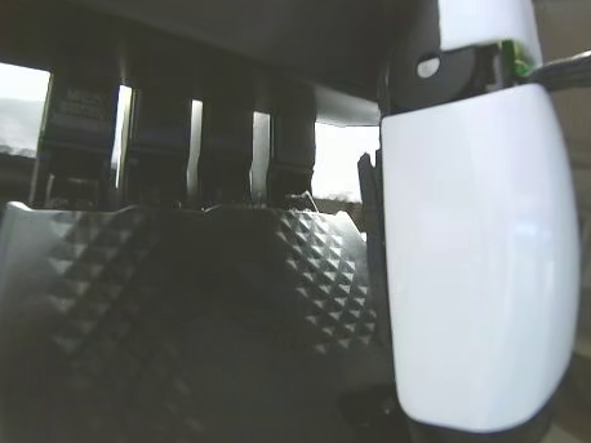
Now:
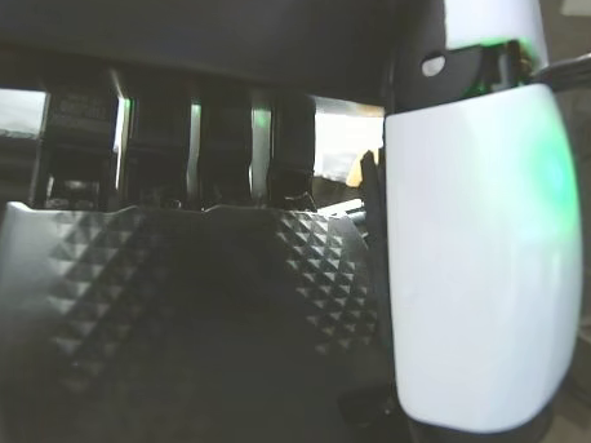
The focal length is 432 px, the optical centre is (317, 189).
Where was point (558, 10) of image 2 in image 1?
out of view
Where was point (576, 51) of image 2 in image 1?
out of view
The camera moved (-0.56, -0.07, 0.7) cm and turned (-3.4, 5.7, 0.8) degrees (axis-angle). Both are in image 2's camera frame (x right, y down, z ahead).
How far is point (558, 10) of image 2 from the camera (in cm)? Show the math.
Same point in image 1: out of view, so can't triangulate
Depth by eye ~ 185.7 cm
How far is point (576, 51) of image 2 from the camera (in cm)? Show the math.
Same point in image 1: out of view, so can't triangulate
Depth by eye ~ 183.8 cm
